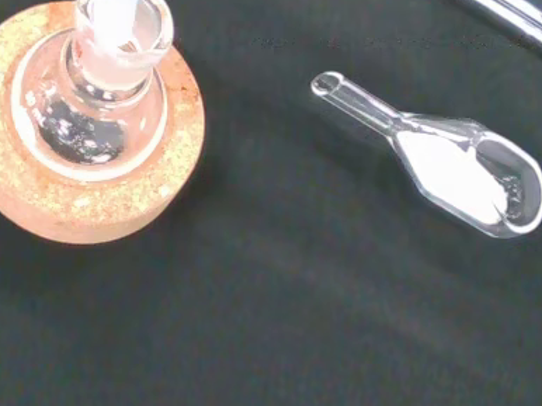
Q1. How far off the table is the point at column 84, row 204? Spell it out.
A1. One inch.

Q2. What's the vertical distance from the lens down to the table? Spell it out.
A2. Twelve inches.

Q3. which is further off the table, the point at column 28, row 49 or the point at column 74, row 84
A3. The point at column 74, row 84.

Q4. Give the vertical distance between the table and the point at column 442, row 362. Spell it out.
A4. Zero inches.

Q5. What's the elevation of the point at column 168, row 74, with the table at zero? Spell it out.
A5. One inch.

